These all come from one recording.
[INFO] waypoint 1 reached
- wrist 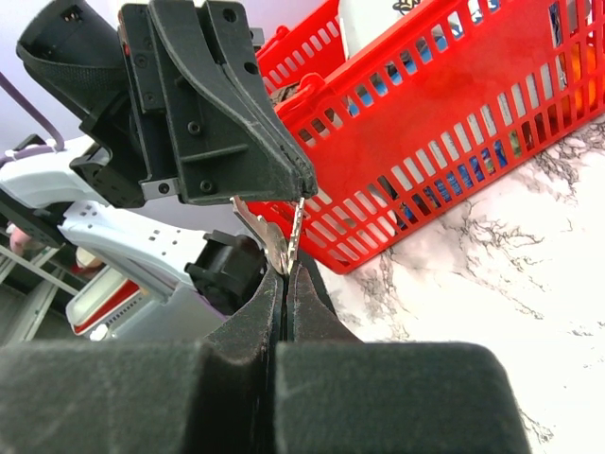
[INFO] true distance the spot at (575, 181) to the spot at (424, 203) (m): 0.151
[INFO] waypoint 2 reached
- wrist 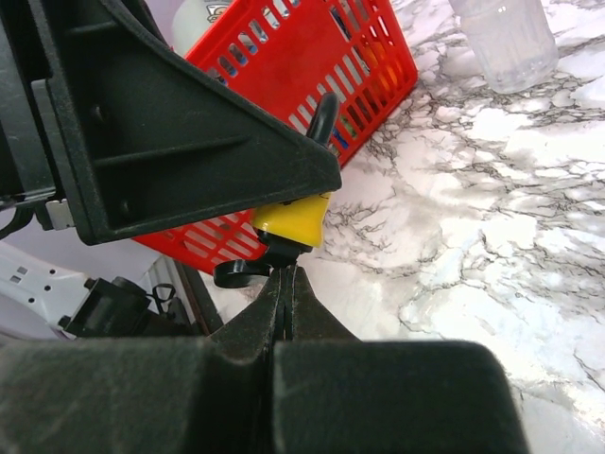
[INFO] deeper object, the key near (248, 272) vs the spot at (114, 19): key near (248, 272)
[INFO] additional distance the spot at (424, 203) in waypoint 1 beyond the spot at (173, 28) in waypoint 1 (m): 0.269
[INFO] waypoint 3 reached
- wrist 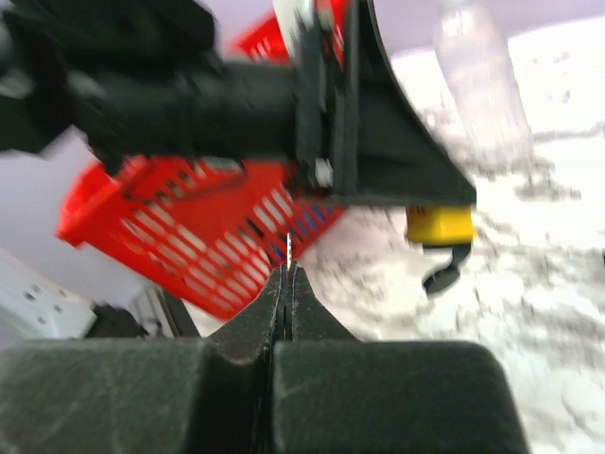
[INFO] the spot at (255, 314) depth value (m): 0.096
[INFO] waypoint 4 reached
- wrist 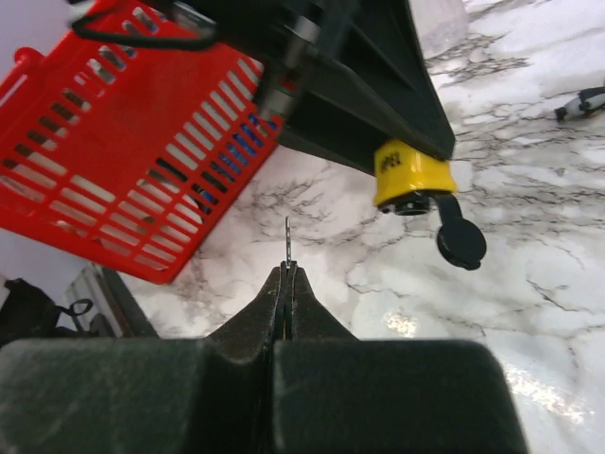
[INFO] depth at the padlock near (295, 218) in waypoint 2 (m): 0.136
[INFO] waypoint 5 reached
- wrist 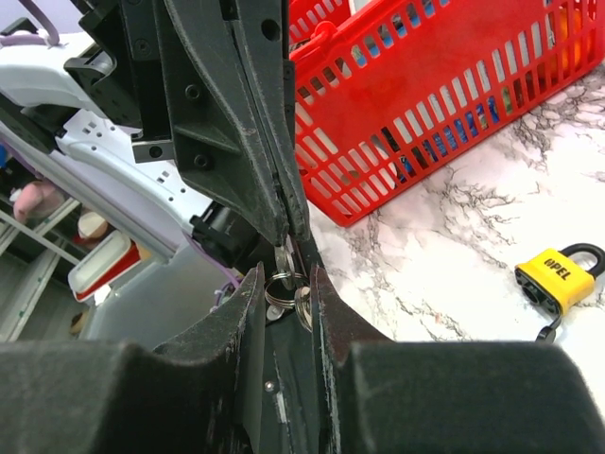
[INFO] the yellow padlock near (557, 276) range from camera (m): 0.295
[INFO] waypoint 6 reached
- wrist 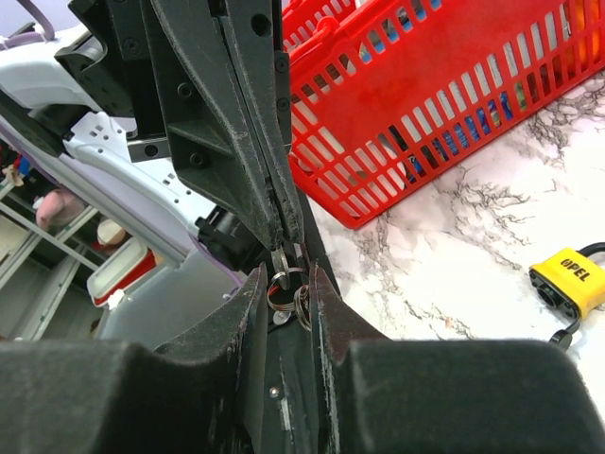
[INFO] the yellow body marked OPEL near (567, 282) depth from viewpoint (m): 0.275
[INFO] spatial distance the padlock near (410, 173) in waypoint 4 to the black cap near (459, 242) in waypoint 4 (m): 0.040
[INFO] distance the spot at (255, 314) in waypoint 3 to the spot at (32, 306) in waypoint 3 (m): 0.389
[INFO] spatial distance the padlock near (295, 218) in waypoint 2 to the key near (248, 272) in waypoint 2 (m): 0.026
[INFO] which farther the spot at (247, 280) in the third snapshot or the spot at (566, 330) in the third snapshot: spot at (247, 280) in the third snapshot
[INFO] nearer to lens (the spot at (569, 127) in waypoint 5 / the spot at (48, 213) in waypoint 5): spot at (569, 127) in waypoint 5
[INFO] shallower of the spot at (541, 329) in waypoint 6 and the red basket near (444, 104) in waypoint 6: spot at (541, 329) in waypoint 6
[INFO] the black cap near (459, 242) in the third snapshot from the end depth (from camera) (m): 0.161
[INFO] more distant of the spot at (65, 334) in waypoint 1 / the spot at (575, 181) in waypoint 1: spot at (65, 334) in waypoint 1
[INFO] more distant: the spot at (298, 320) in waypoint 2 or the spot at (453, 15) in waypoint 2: spot at (453, 15) in waypoint 2
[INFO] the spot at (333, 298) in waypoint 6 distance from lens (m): 0.110
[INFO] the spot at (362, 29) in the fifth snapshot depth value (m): 0.345
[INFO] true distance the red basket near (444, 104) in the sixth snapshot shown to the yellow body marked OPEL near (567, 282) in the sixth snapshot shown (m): 0.229
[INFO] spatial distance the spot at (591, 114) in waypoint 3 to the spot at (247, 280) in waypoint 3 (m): 0.449
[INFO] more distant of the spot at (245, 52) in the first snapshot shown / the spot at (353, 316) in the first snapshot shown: spot at (353, 316) in the first snapshot shown
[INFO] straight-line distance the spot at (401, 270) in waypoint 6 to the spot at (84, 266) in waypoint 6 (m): 2.755
